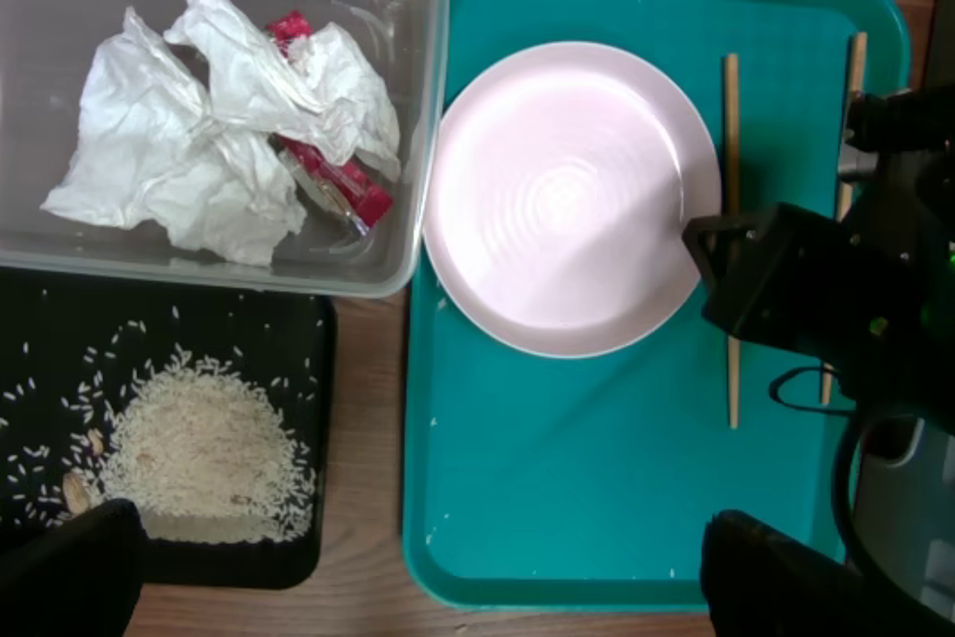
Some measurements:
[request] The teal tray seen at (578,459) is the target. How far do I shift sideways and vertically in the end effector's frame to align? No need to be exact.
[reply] To line the gripper up with the teal tray seen at (578,459) in its own frame, it should move 4 in right and 7 in down.
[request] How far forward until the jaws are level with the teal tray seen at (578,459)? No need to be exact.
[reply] 10 in along the approach axis.
